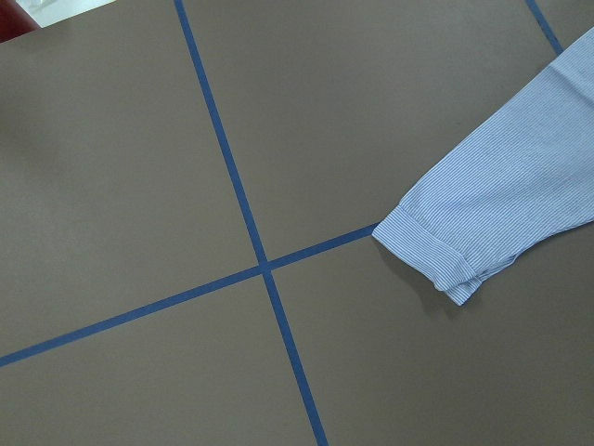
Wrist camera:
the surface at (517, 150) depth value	0.472 m.
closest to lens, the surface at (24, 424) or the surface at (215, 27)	The surface at (24, 424).
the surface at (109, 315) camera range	0.462 m.
